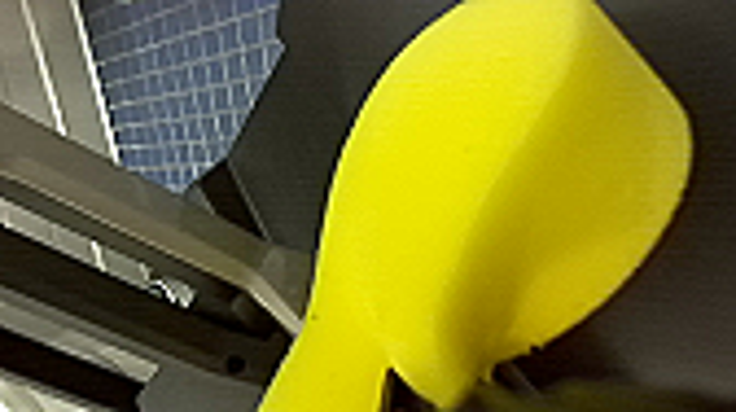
Q1. What's the range from the camera to the surface at (x=221, y=278) (inches)?
A1. 7.7 inches

Q2. How far away from the viewer does the surface at (x=120, y=234) sit (inches)?
A2. 7.2 inches

Q3. Point to the blue tiled floor, then give the depth in inches. It may not be in the frame, in which case answer null.
A3. (x=177, y=94), 32.6 inches

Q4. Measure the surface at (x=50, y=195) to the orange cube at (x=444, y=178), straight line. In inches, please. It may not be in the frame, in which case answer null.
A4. null

